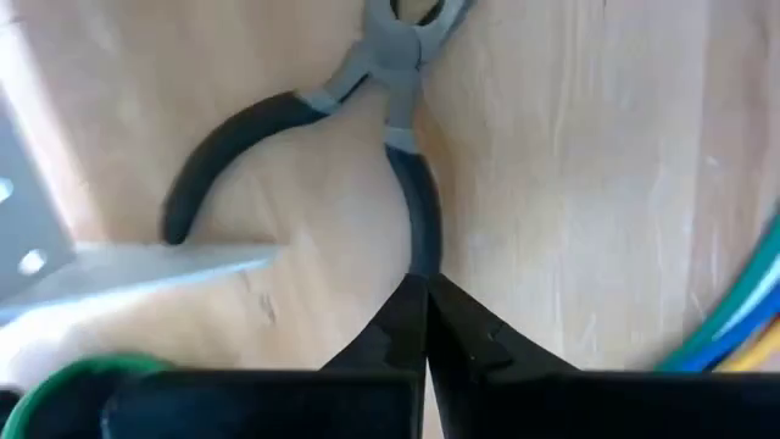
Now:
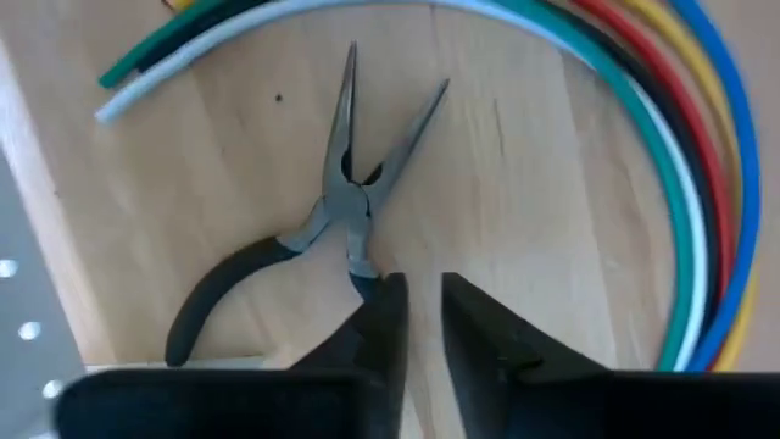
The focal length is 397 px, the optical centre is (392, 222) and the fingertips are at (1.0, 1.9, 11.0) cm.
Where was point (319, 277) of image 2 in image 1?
[349, 144]
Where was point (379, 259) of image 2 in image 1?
[424, 130]
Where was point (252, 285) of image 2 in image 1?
[264, 151]
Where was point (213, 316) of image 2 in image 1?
[216, 188]
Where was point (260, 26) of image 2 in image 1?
out of view
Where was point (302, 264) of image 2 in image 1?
[329, 125]
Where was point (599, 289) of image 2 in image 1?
[688, 193]
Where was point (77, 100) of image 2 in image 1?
out of view
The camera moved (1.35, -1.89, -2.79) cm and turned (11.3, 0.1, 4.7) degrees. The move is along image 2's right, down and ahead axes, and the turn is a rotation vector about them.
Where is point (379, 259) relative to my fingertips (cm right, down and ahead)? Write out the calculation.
In image 1: (424, 130)
Lens distortion: small
Without the rotation = (424, 130) rotated by (-11.3, -0.1, -4.7) degrees = (418, 208)
Disparity in y = 208 − 259 = -51 px
Pixels from centre = 208 − 222 = -14 px
Depth = (focal length × move down − pixels from centre × move ahead) ÷ disparity = (397 × (-1.89) − (-14) × (-2.79)) ÷ (-51) = (-750.33 − 39.06) ÷ (-51) = -789.39 ÷ (-51) = 15.5 cm
Right of the camera = (x − centre x) × depth ÷ focal length = (379 − 392) × 15.5 ÷ 397 = -0.5 cm
Down from the camera = (y − centre y) × depth ÷ focal length = (259 − 222) × 15.5 ÷ 397 = 1.4 cm
Offset = (right, down, depth) − fingertips = (-0.5, 1.4, 15.5) − (1.0, 1.9, 11.0) = (-1.5, -0.5, 4.5) cm
Between the fingers? no
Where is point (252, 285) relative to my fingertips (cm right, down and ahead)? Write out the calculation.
In image 1: (264, 151)
Lens distortion: small
Without the rotation = (264, 151) rotated by (-11.3, -0.1, -4.7) degrees = (263, 241)
Disparity in y = 241 − 285 = -44 px
Pixels from centre = 241 − 222 = 19 px
Depth = (focal length × move down − pixels from centre × move ahead) ÷ disparity = (397 × (-1.89) − 19 × (-2.79)) ÷ (-44) = (-750.33 − (-53.01)) ÷ (-44) = -697.32 ÷ (-44) = 15.8 cm
Right of the camera = (x − centre x) × depth ÷ focal length = (252 − 392) × 15.8 ÷ 397 = -5.6 cm
Down from the camera = (y − centre y) × depth ÷ focal length = (285 − 222) × 15.8 ÷ 397 = 2.5 cm
Offset = (right, down, depth) − fingertips = (-5.6, 2.5, 15.8) − (1.0, 1.9, 11.0) = (-6.6, 0.6, 4.8) cm
Between the fingers? no
